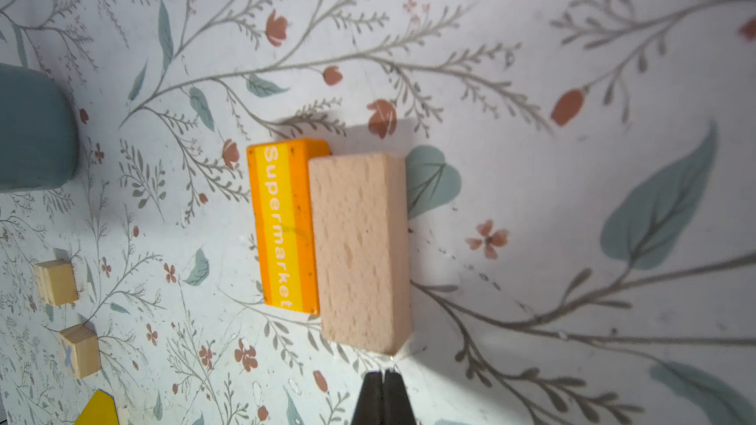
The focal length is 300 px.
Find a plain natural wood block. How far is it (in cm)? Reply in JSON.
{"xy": [359, 196], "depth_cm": 8.9}
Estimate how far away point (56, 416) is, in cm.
32.7
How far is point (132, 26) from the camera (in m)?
0.154
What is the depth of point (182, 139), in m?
0.149
